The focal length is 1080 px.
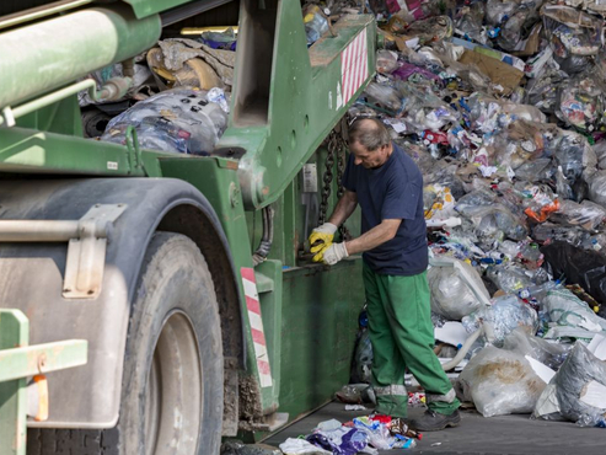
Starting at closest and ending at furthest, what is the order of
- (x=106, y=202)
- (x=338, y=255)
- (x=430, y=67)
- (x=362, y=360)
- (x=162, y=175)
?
(x=106, y=202) → (x=162, y=175) → (x=338, y=255) → (x=362, y=360) → (x=430, y=67)

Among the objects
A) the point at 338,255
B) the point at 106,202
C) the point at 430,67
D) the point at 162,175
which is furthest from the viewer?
the point at 430,67

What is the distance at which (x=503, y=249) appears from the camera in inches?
275

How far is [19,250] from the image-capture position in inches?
83.1

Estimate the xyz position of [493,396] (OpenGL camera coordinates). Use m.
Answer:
(0.86, -0.77, -4.85)

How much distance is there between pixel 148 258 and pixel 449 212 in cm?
498

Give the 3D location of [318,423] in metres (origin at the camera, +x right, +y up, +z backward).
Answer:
(0.07, -0.82, -4.52)

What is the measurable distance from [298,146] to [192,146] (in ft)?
1.16

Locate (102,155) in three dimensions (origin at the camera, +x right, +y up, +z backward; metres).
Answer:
(-0.44, 0.16, -2.42)

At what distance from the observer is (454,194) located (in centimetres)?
738

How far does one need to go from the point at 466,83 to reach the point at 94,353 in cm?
731

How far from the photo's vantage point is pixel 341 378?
16.5 ft

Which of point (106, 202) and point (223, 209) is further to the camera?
point (223, 209)

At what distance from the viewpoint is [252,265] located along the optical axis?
3.15m

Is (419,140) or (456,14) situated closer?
(419,140)

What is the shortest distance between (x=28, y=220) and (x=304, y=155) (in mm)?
1763

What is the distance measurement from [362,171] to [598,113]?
4.86m

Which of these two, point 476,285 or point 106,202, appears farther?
point 476,285

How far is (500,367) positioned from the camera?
494cm

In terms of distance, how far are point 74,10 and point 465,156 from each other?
236 inches

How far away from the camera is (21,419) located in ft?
6.03

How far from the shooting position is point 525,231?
718 cm

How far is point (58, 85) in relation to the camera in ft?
6.85
